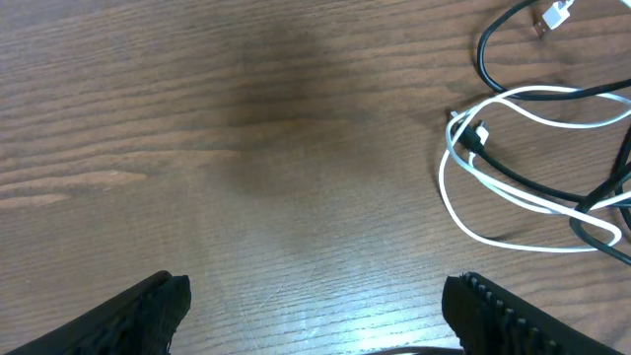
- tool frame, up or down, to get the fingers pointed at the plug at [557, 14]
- up
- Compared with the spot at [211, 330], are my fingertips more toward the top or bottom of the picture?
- top
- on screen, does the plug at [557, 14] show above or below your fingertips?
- above
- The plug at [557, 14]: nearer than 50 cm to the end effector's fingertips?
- yep
